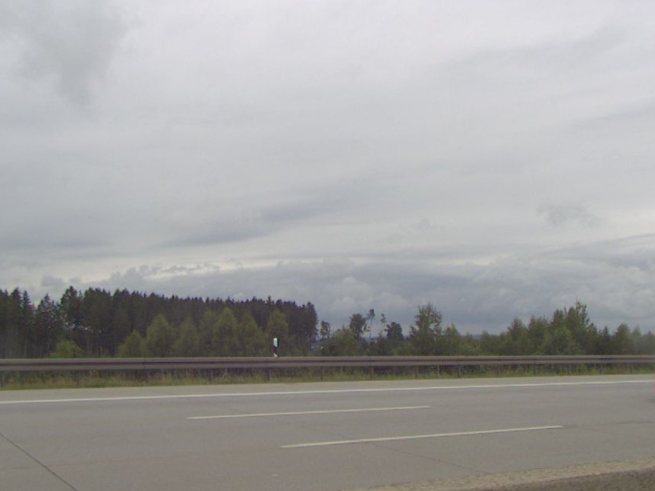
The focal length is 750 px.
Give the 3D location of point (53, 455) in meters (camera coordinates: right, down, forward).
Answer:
(-3.52, 2.58, 9.17)

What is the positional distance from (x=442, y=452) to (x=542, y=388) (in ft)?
38.7

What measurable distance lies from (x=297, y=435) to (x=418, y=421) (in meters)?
3.02

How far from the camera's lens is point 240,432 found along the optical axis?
11.6 m

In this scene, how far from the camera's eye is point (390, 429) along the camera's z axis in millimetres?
12452

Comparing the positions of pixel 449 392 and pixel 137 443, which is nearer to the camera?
pixel 137 443

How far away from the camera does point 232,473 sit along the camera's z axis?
8482mm

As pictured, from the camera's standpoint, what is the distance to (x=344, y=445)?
10.7 m

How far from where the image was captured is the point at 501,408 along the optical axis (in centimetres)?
1600

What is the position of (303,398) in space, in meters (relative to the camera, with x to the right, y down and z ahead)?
(-0.57, 3.40, 17.11)

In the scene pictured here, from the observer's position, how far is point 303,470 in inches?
349

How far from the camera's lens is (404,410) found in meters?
15.1

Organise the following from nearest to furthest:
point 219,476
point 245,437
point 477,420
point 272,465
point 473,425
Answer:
point 219,476 < point 272,465 < point 245,437 < point 473,425 < point 477,420

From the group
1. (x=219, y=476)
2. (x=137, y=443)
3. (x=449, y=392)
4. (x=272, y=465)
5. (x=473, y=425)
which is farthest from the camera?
(x=449, y=392)

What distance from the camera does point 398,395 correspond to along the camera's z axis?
722 inches

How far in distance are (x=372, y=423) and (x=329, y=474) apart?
4.45m

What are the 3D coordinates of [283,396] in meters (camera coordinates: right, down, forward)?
(-1.04, 3.38, 17.13)

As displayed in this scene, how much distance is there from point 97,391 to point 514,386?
1176 cm

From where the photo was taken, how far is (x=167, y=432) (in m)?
11.4

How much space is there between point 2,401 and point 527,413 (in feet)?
35.1

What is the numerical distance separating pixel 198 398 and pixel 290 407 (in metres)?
2.33

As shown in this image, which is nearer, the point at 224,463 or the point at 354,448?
the point at 224,463
